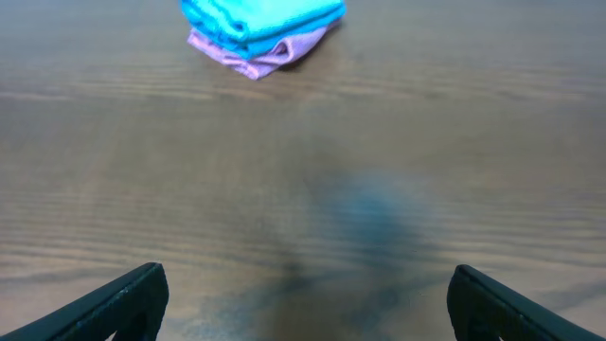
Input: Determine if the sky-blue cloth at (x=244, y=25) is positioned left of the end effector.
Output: Yes.
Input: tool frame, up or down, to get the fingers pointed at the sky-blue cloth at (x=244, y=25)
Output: Up.
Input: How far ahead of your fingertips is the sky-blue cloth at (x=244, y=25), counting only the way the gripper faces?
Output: About 10.2 in.
